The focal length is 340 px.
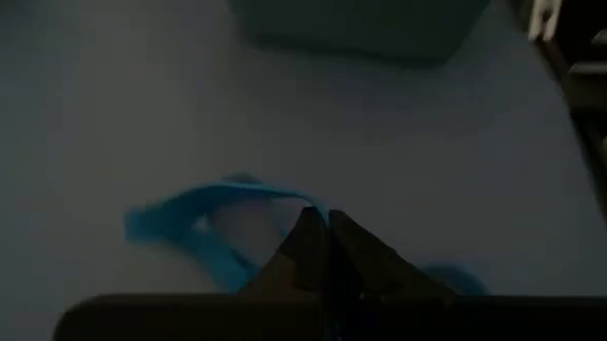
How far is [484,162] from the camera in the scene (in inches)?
8.15

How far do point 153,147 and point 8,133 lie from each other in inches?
4.31

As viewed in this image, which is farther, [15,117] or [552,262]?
[15,117]

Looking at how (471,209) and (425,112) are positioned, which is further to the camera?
(425,112)

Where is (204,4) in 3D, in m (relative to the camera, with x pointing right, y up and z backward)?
(-0.091, 0.152, -0.305)

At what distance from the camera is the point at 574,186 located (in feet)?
0.65

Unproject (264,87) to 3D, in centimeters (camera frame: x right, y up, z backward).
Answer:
(-2.9, 6.1, -24.6)

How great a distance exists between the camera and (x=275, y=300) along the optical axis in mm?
36

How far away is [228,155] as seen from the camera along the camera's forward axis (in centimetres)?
21.4

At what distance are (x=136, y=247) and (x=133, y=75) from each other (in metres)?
0.14

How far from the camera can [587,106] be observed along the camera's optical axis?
221 mm

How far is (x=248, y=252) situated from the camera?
0.18m

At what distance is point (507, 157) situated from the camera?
0.21 meters

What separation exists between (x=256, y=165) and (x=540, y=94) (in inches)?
7.94

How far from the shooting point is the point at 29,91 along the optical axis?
0.25 metres

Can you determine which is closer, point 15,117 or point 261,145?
point 261,145

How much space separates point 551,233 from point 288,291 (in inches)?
7.28
